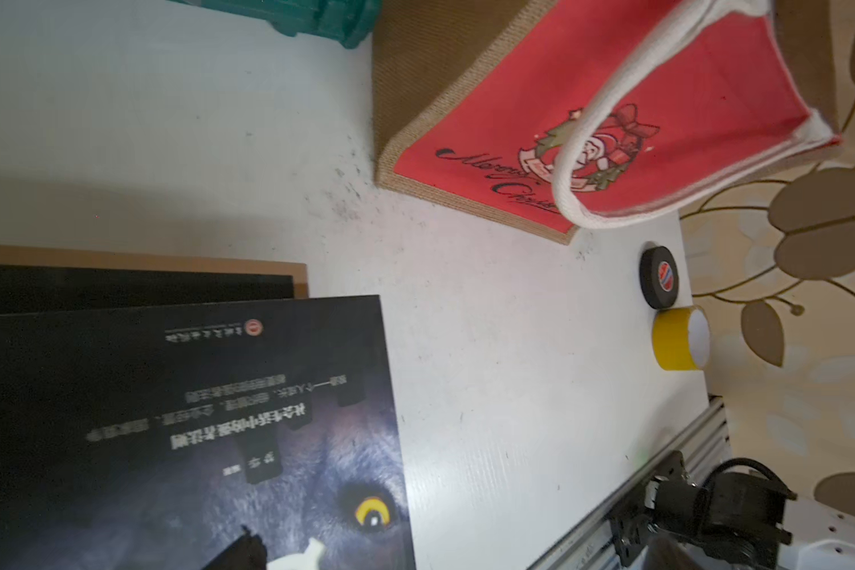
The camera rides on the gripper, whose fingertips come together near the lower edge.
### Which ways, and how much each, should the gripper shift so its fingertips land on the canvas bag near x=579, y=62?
0.068 m right / 0.121 m up / 0.186 m forward

